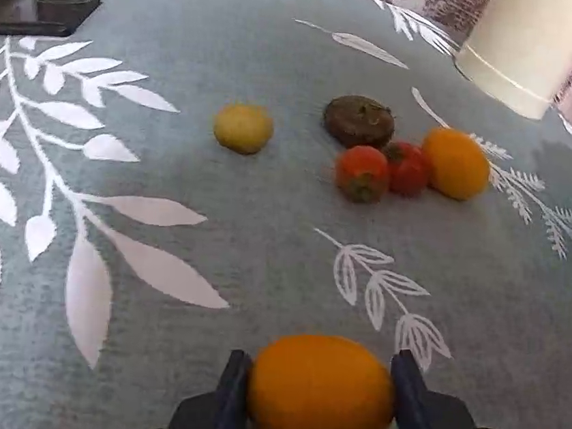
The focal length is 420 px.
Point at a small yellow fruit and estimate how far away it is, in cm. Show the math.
Pixel: (241, 126)
Edges: (213, 129), (273, 129)
Span in the image = 273 - 213 = 60 px
True span ≈ 2.9 cm
Depth = focal length · true span / span in the image = 420 · 2.9 / 60 = 20.3 cm
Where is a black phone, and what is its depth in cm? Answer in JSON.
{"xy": [9, 12], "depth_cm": 21.7}
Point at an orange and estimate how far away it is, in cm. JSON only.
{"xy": [320, 397], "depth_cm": 10.2}
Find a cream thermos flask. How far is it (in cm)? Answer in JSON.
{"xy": [544, 16], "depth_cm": 32.9}
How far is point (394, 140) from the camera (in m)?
0.26
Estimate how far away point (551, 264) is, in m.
0.23
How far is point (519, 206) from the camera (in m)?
0.26
